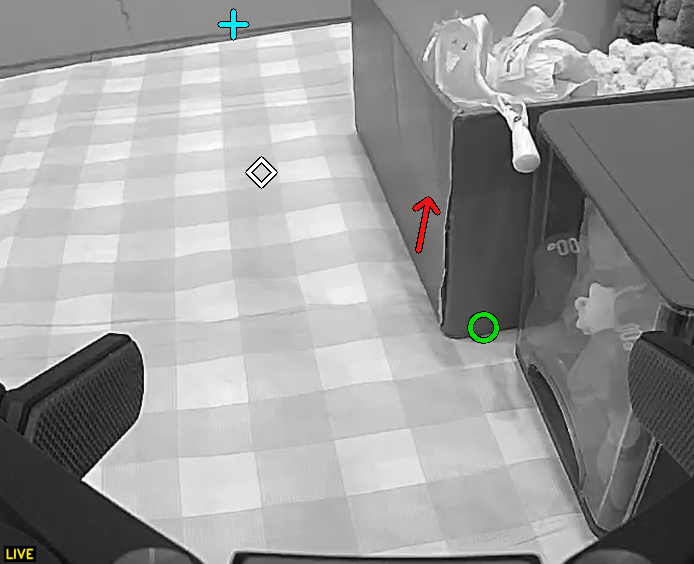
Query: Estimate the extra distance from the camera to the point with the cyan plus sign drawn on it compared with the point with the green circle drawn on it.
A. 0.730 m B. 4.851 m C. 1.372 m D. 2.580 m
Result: C
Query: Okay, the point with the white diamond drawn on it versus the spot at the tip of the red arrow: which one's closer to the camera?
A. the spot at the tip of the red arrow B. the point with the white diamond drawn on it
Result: A
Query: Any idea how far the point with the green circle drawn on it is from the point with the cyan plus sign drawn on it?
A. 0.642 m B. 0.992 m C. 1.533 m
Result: C
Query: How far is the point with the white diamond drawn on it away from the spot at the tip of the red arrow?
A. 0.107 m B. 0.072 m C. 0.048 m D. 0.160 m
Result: D
